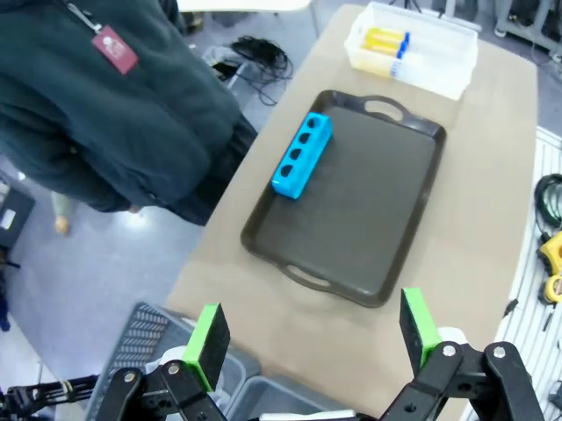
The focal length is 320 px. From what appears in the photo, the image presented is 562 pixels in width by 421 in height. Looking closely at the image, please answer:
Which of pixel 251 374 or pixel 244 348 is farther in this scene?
pixel 244 348

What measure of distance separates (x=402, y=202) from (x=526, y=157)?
32.2cm

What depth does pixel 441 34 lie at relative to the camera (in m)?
0.65

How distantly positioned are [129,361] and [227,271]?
26.0 centimetres

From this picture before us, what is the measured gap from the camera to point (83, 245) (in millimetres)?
1850

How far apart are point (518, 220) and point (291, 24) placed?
2180mm

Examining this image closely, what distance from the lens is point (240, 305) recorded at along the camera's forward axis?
56.9 centimetres

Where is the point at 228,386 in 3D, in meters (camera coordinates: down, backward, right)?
(0.309, -0.515, -0.099)

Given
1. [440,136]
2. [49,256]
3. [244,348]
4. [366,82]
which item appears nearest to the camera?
[244,348]

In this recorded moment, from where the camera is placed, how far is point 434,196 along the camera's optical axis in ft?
1.84

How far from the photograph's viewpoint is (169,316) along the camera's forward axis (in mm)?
455

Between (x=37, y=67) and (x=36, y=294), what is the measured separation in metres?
2.24

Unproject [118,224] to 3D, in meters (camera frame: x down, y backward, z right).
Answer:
(0.059, -1.840, -1.048)

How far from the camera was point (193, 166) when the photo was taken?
0.68 m

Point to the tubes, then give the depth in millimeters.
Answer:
(386, 39), 684 millimeters

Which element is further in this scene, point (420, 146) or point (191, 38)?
point (191, 38)

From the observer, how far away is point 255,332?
0.55 metres

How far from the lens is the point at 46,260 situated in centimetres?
189.4
